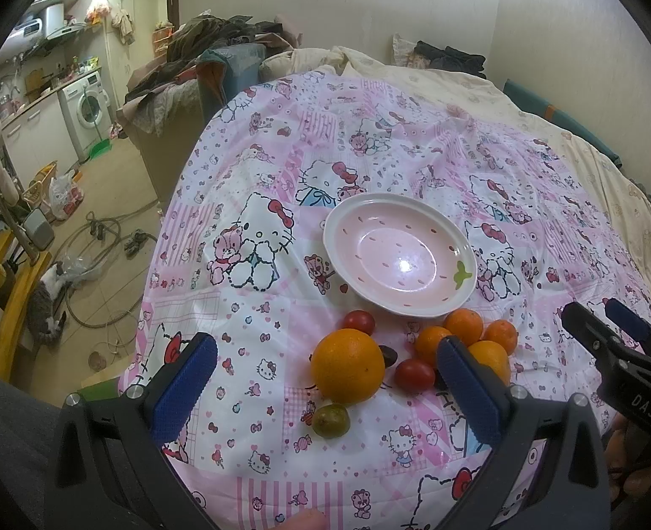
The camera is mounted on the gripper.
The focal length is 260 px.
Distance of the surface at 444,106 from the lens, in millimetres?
approximately 773 millimeters
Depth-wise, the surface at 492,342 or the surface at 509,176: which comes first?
the surface at 492,342
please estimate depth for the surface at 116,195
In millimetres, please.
approximately 1131 millimeters
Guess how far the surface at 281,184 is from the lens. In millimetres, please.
approximately 359 millimeters
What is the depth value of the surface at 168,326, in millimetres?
approximately 244 millimeters
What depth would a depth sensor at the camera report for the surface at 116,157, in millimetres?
approximately 1454 millimeters
